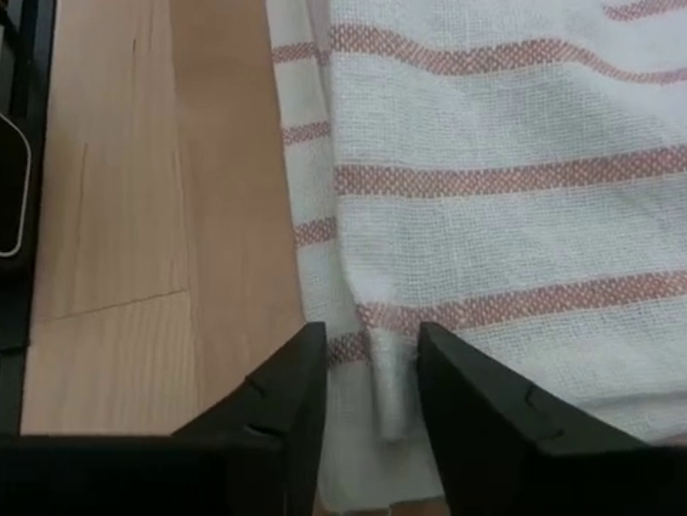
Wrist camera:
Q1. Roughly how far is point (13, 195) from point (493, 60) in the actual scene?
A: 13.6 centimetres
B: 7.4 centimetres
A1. A

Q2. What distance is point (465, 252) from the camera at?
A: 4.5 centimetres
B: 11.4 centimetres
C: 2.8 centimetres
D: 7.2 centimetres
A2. B

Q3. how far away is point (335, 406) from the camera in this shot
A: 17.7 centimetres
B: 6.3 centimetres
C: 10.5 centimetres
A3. C

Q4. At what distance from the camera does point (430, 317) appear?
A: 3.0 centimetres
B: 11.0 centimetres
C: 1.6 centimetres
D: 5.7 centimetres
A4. B

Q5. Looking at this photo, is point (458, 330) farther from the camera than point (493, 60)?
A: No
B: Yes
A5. A

